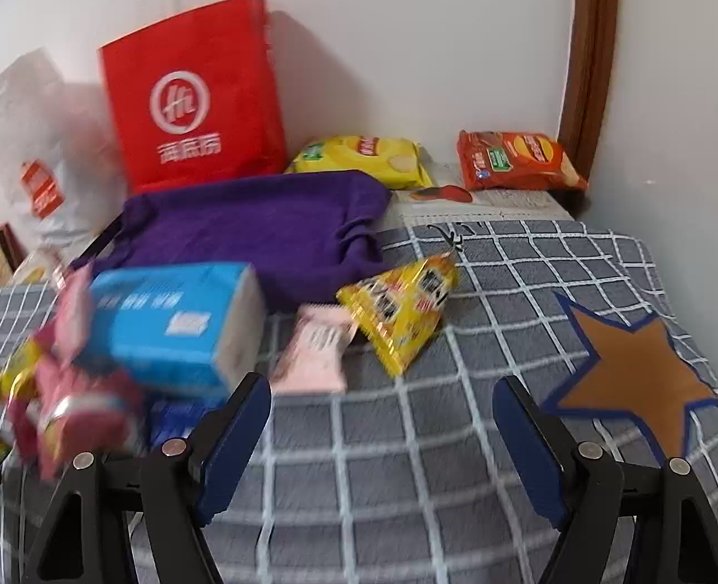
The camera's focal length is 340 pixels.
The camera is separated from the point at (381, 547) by 13.5 cm.
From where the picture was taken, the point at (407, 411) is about 20.0 cm away.
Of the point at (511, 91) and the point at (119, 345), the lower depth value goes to the point at (119, 345).
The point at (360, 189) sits 36.6 cm from the camera.
